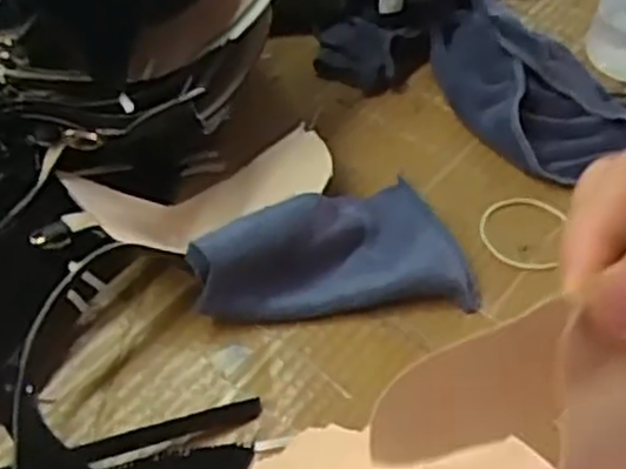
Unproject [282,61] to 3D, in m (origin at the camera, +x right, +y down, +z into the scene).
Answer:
(-0.020, -0.119, 0.590)

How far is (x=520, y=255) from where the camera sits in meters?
0.48

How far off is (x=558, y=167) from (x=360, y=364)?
191mm

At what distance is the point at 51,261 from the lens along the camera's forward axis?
423 mm

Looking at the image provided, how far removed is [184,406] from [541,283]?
20.4cm

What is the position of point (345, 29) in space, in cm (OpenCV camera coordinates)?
(2.3, -14.3, 59.3)

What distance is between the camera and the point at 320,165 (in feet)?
1.58

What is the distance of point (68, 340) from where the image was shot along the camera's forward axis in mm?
434

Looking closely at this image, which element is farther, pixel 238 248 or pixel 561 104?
pixel 561 104

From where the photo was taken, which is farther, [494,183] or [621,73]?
[621,73]

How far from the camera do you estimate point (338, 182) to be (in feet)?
1.65

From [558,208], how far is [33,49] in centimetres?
30.3

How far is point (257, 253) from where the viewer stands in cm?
43.3

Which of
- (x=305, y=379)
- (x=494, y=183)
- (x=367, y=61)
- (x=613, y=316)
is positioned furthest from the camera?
(x=367, y=61)

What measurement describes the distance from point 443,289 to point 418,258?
24 millimetres

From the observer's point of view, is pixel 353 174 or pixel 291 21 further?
pixel 291 21

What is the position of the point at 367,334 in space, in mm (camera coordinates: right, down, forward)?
(29, 52, 438)

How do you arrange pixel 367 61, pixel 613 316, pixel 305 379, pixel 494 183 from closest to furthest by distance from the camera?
1. pixel 613 316
2. pixel 305 379
3. pixel 494 183
4. pixel 367 61

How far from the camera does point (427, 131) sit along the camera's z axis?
541 millimetres

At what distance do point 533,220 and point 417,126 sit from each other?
0.337ft

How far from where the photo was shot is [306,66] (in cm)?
58.2

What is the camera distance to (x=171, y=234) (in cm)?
48.0

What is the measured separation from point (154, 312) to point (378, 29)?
0.26m
